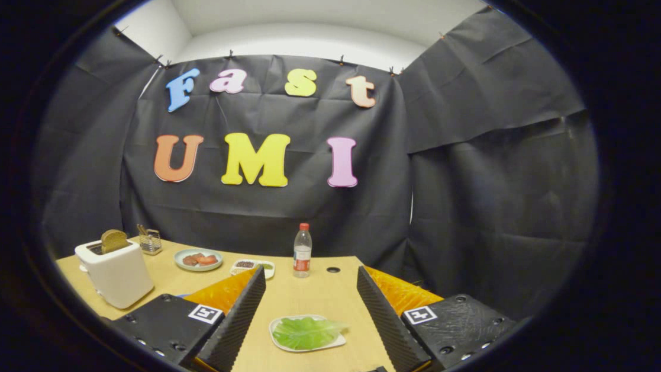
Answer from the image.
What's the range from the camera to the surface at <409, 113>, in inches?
41.8 in
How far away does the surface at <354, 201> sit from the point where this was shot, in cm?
105.6 cm
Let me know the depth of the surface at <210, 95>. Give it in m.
0.856 m
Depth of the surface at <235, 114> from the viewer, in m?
0.906 m
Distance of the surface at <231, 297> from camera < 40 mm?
No
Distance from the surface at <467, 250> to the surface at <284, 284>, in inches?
29.0 in
